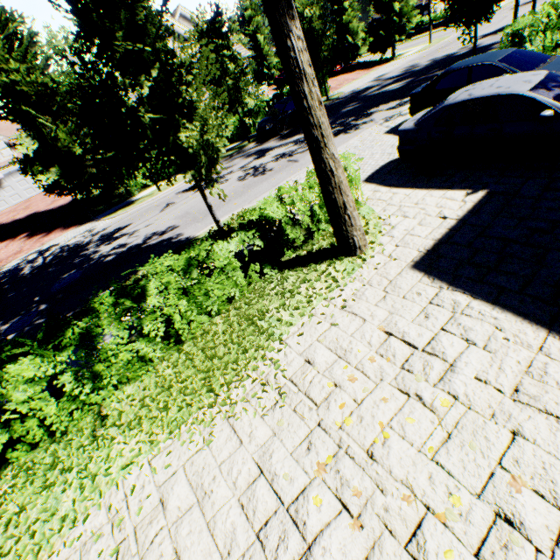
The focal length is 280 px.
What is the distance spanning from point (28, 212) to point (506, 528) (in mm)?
32652

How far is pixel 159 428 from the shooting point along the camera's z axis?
425 centimetres

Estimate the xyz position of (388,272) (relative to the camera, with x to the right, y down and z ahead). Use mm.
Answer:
(2012, -137, 5172)

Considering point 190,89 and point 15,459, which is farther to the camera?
point 190,89

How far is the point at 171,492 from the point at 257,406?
55.6 inches

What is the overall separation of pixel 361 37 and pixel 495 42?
60.0 feet

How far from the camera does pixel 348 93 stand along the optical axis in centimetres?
2200

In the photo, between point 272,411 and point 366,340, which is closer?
point 272,411

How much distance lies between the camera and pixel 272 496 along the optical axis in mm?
3078

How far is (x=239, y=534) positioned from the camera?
9.58 feet

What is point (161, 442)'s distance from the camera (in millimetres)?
4051

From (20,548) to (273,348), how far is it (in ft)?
13.1

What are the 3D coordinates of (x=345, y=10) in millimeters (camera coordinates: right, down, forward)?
(7195, -29699, 30906)

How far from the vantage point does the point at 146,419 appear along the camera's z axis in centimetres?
438

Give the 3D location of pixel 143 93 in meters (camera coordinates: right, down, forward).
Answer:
(-2.74, -3.76, 5.64)

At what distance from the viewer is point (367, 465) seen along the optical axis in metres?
3.00

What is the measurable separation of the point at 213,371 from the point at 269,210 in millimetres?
3599

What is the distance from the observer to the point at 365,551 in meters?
2.52

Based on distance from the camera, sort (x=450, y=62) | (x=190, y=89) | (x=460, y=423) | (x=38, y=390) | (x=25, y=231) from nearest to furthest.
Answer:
(x=460, y=423) → (x=38, y=390) → (x=190, y=89) → (x=450, y=62) → (x=25, y=231)

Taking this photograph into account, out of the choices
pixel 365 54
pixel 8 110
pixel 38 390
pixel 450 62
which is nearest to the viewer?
pixel 38 390

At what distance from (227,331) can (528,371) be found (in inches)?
174

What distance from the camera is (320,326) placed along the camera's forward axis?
471 centimetres

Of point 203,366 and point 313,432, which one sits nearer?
point 313,432
